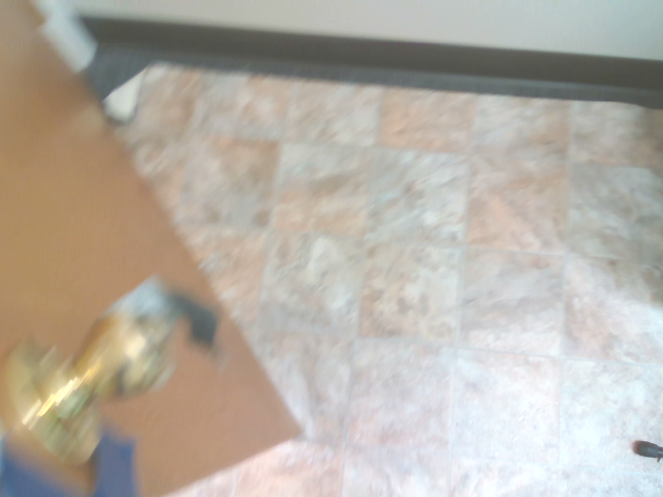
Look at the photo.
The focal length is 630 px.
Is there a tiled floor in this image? Yep.
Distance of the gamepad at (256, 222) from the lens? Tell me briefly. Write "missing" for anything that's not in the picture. missing
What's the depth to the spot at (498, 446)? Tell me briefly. Somewhere near 1.21 m.
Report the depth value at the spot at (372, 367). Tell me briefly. About 1.25 m.
